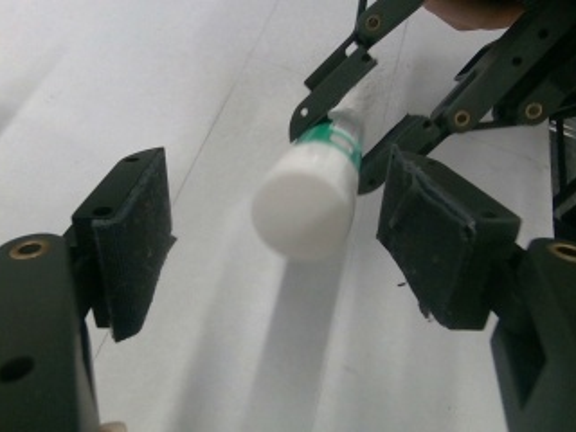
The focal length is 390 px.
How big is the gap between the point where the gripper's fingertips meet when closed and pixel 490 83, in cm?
8.9

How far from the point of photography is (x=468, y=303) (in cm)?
8.6

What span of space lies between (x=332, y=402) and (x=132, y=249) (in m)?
0.12

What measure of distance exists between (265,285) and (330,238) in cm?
7.1

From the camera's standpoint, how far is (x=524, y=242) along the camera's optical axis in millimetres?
227

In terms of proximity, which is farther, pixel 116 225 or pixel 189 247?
pixel 189 247

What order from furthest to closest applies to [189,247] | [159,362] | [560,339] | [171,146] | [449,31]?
1. [449,31]
2. [171,146]
3. [189,247]
4. [159,362]
5. [560,339]

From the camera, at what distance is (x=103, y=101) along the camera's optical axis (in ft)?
0.68

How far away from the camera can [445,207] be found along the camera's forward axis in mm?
86

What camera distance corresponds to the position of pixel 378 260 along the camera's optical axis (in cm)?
20.1

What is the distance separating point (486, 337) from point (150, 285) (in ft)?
0.56

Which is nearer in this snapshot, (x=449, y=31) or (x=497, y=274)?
(x=497, y=274)

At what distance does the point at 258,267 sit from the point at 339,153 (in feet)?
0.26

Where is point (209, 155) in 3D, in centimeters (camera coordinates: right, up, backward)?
(-4.2, 3.2, -20.6)

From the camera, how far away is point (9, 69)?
203 millimetres

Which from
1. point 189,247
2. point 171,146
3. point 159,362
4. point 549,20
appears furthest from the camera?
point 171,146

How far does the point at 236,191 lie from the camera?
0.20m

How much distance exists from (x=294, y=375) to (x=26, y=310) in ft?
0.42

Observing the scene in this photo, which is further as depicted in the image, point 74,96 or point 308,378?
point 74,96

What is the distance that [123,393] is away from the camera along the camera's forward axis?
14.8 cm

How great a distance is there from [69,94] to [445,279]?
210 mm

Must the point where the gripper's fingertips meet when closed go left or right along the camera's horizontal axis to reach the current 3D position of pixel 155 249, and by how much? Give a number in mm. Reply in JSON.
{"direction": "left", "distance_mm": 28}

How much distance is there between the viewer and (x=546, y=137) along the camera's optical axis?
27.2 cm

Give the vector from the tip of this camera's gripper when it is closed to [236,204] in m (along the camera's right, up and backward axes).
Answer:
(-0.020, 0.001, -0.089)

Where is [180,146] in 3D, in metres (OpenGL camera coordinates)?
(-0.058, 0.037, -0.205)

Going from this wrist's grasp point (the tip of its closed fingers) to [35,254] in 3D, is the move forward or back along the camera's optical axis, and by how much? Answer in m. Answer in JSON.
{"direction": "back", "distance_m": 0.038}

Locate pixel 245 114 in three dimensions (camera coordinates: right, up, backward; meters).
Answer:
(-0.025, 0.059, -0.225)
